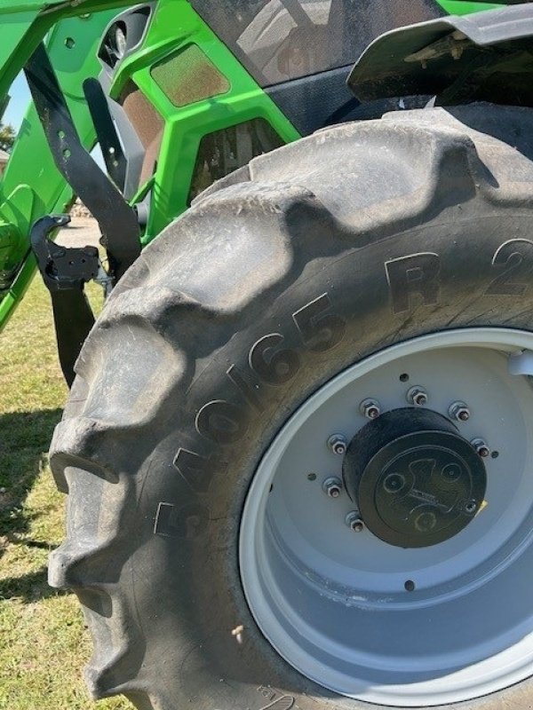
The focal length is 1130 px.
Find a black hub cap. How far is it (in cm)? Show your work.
Position in the image: (414, 478)
Edges: (359, 432), (467, 523)
Span in pixels = sqrt((467 - 359)^2 + (523 - 432)^2) = 141 px
Actual span: about 27.0 cm
Depth = focal length * actual span / span in pixels = 1130 * 27.0 / 141 = 216.4 cm
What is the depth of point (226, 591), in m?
2.08
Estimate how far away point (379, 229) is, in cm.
194.7
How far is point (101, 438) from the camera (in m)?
1.96
